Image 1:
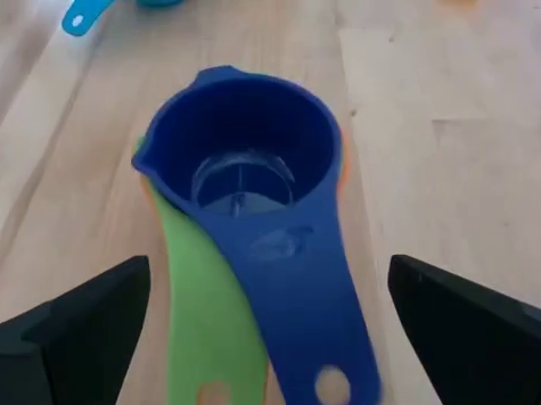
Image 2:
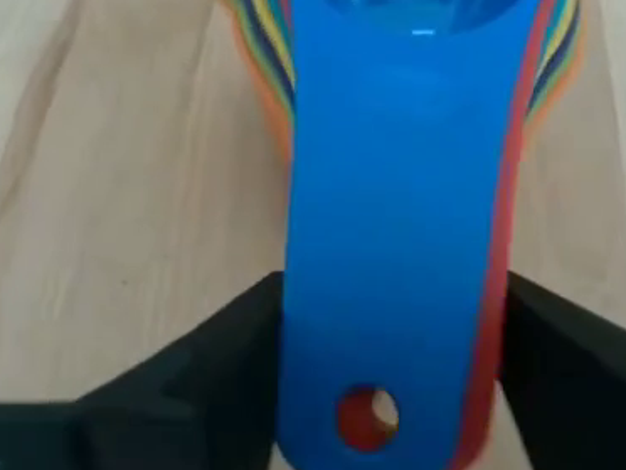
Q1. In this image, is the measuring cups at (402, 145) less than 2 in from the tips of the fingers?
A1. Yes

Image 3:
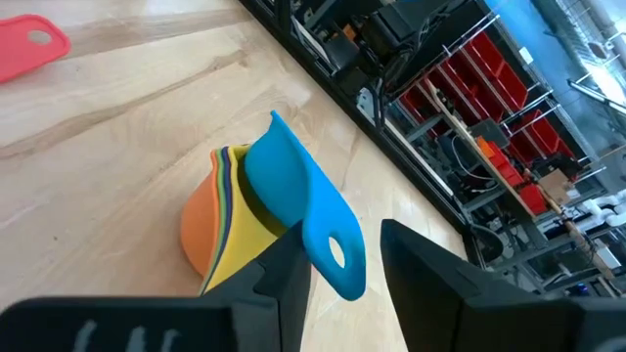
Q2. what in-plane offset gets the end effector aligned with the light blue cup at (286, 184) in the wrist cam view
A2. 0.9 in left, then 0.2 in up

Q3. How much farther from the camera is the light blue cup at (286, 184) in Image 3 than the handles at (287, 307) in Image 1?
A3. 1.1 in

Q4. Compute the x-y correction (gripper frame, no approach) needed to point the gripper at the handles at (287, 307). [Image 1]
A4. 0.2 in right, then 0.4 in down

